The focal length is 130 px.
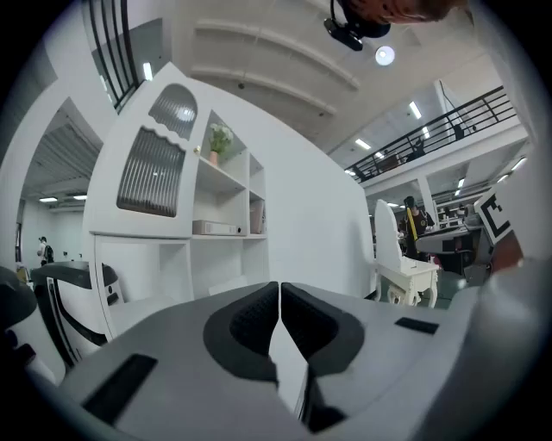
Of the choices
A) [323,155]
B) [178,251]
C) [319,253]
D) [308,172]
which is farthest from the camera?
[323,155]

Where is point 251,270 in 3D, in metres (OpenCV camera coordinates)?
(-0.222, 0.444, 1.050)

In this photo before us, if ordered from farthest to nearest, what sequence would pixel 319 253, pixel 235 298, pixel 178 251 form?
pixel 319 253 > pixel 178 251 > pixel 235 298

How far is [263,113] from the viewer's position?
1.499m

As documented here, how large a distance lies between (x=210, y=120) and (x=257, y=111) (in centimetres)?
131.0

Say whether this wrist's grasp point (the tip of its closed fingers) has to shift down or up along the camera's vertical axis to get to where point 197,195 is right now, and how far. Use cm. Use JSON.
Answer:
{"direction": "up", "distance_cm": 18.8}

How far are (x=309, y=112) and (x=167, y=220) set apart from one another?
17.711 ft

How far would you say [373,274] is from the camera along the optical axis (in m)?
1.911

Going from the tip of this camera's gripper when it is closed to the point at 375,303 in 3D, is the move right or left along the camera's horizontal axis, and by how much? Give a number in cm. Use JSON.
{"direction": "right", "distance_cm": 5.2}

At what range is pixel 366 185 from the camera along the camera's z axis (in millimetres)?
3759

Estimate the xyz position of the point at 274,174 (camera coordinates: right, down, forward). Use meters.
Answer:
(-0.029, -0.441, 1.253)

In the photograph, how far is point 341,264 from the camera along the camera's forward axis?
4.844ft

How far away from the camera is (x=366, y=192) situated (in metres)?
3.824

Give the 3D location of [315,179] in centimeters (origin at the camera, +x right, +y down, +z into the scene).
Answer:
(46.6, -48.7, 154.6)

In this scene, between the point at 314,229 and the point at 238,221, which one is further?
the point at 314,229

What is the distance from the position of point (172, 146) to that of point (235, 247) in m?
0.894

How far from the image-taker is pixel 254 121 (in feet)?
4.488

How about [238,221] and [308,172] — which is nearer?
[238,221]

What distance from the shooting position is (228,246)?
1036 mm

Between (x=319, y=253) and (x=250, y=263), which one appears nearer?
(x=250, y=263)

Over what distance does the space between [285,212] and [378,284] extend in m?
2.019

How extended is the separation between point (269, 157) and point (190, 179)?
1.050 m

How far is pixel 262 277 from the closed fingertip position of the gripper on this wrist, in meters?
1.012

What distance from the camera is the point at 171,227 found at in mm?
325

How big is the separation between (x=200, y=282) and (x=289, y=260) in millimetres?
731

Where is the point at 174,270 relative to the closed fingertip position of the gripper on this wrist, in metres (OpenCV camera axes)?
(-0.394, 0.143, 0.285)

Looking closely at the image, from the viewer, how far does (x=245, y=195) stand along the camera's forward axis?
802 mm
